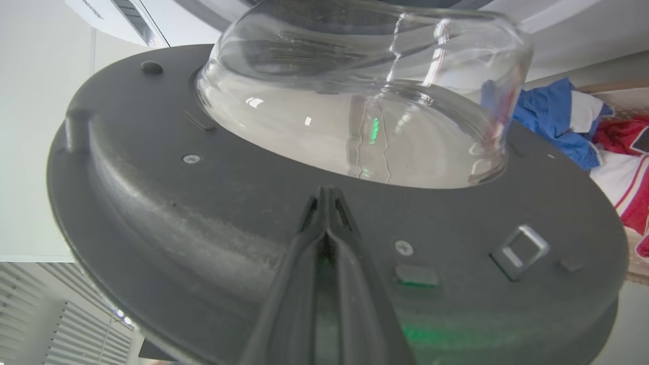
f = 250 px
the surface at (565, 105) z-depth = 36 cm
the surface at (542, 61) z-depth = 38 cm
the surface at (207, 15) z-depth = 35 cm
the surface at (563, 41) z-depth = 32 cm
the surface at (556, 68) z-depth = 40 cm
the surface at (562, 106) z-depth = 36 cm
